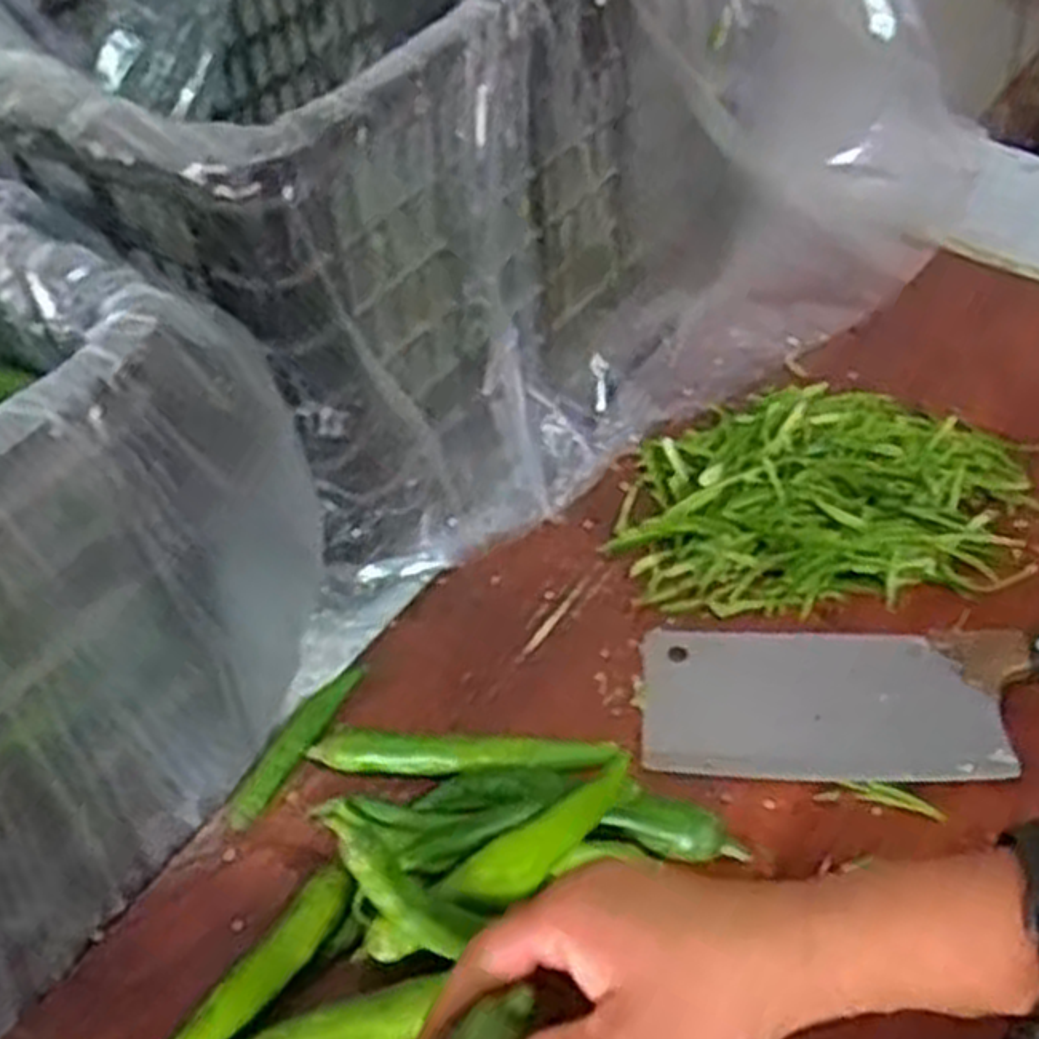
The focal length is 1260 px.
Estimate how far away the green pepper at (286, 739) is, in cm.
62.5
